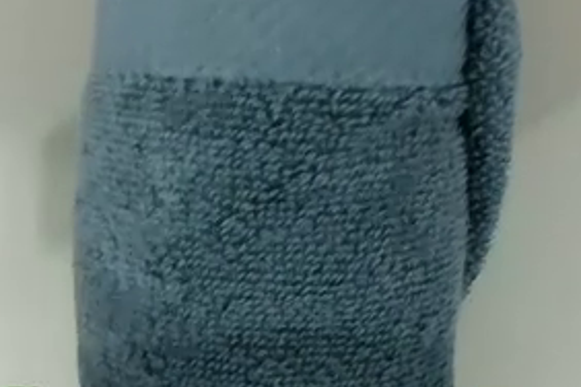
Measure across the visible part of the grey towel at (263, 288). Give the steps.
Real span ≈ 7.1 cm
Edges: (78, 281), (463, 296)
Span in pixels = √((463 - 78)² + (296 - 281)²) = 385 px
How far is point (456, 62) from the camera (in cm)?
11.7
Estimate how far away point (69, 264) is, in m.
0.192
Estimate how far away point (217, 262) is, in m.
0.119
